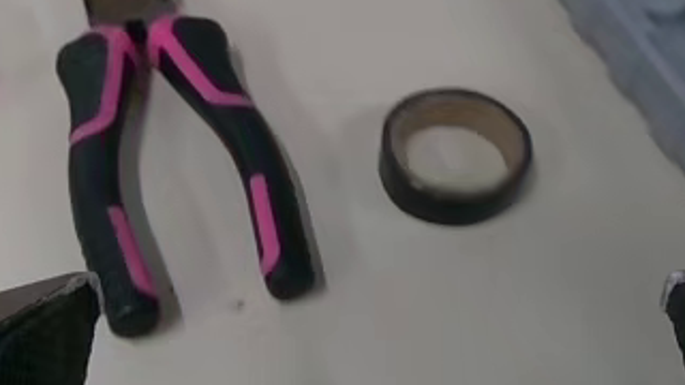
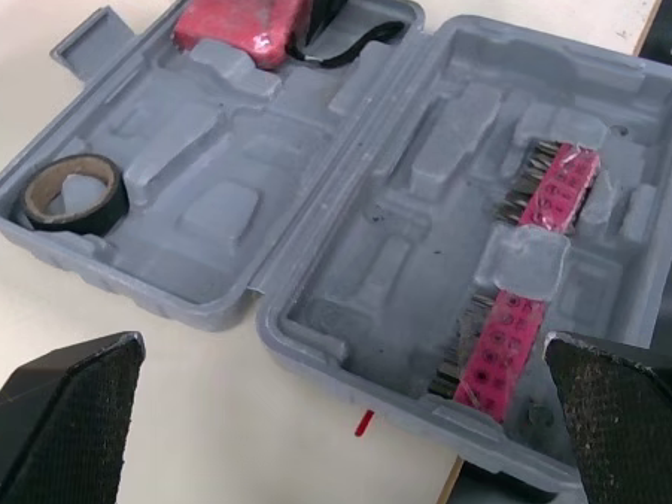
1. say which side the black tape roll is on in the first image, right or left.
Right
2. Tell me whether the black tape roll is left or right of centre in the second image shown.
Left
